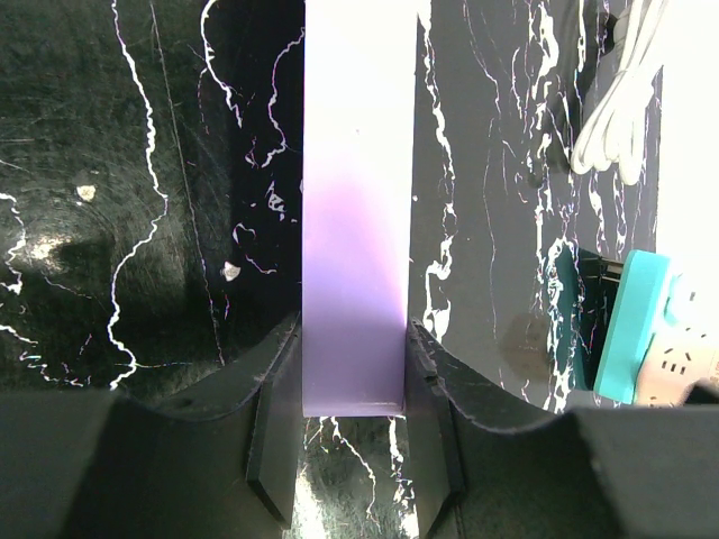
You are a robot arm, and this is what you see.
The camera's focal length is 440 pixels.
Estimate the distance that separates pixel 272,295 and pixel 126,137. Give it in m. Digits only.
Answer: 0.07
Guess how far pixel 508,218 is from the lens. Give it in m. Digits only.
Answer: 0.27
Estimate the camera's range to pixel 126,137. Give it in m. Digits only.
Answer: 0.12
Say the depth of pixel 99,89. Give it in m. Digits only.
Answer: 0.12
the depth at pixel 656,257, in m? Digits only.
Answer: 0.35
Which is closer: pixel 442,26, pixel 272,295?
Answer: pixel 272,295
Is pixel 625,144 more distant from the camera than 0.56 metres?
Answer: no
